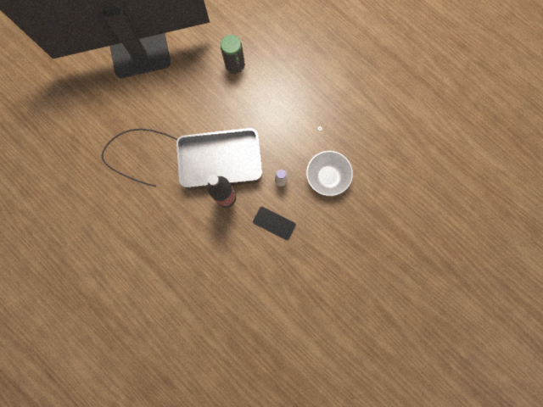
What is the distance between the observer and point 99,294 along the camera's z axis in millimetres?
1404

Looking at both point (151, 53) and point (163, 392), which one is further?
point (151, 53)

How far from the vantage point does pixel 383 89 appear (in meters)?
1.51

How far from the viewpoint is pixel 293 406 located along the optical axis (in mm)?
1336

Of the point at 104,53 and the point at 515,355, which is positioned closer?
the point at 515,355

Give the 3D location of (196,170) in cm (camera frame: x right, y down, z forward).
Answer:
(-27.8, -12.1, 146.8)

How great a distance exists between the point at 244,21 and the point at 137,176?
29.06 inches

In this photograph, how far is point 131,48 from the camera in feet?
4.77

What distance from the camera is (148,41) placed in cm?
154.7

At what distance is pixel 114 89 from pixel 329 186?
0.90 metres

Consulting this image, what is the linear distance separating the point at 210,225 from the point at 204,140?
32.4 cm

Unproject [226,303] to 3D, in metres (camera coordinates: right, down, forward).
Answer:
(-0.159, 0.353, 1.393)

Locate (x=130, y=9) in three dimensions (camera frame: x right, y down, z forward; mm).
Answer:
(-462, -635, 1298)

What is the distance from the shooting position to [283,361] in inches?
53.53

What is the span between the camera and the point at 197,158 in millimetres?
1476

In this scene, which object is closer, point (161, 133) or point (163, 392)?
point (163, 392)

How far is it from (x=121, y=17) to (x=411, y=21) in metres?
1.08

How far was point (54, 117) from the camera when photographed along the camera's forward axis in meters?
1.51

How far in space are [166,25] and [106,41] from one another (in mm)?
224

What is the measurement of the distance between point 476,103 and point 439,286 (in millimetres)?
701

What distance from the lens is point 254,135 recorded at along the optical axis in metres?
1.47
